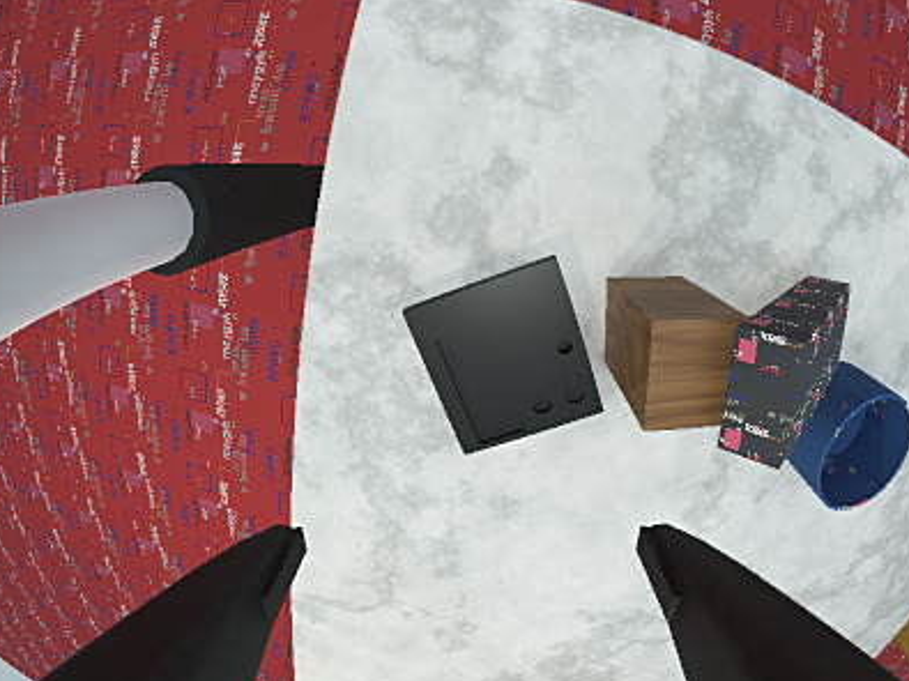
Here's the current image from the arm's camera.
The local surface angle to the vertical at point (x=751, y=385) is 43 deg.
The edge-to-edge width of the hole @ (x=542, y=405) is 1.5 centimetres.
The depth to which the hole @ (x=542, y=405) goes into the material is 0.6 centimetres.
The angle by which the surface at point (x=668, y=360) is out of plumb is 90 deg.
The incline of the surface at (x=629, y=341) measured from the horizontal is 90 deg.
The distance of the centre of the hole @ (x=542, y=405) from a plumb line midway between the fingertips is 10.5 centimetres.
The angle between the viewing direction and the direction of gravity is 19 deg.
